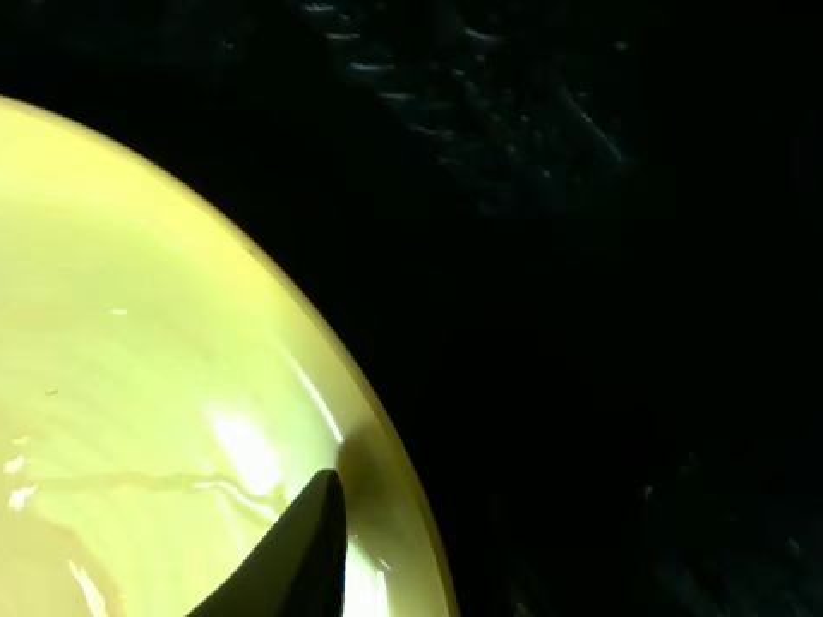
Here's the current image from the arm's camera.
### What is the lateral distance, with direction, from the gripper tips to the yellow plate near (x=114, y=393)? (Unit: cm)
5.4 centimetres to the left

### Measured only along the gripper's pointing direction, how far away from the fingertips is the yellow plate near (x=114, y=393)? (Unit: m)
0.017 metres

